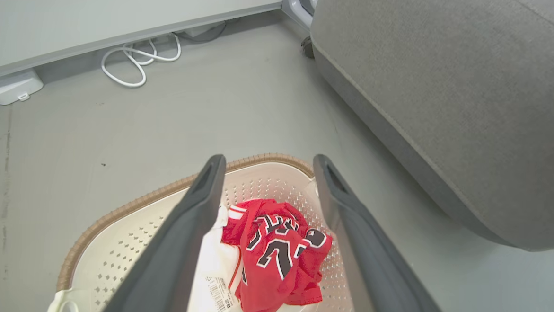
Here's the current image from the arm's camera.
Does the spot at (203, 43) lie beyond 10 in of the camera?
yep
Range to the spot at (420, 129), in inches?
I'd estimate 13.9 in.
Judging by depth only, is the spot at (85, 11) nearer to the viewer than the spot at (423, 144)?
nope
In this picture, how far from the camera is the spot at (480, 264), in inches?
Depth: 16.3 in.
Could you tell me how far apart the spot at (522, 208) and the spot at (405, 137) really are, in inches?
I get 6.7 in.
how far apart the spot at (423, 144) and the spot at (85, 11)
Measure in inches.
About 26.8 in, straight-line.
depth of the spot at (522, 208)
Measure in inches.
10.6 in or so.
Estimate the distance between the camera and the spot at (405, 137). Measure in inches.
The spot at (405, 137) sits about 15.1 in away.
